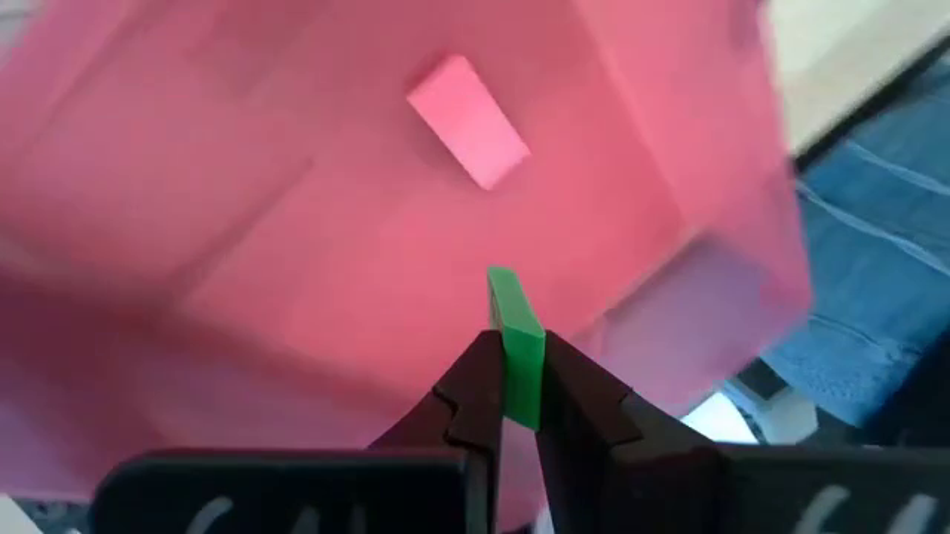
Q1. In a depth map coloured red for near and blue for far, would the pink eraser near x=453, y=103 be bluer than the green eraser near x=515, y=324?
A1. yes

Q2. Ranked by vertical place in the image, with rank 1 nearest the top edge, which of the green eraser near x=515, y=324 or the pink eraser near x=453, y=103 has the lower-numbered rank?
A2. the pink eraser

Q3. Making a collage where they overlap and the real depth order is kept, which of the pink eraser near x=453, y=103 or the green eraser near x=515, y=324 goes behind?
A3. the pink eraser

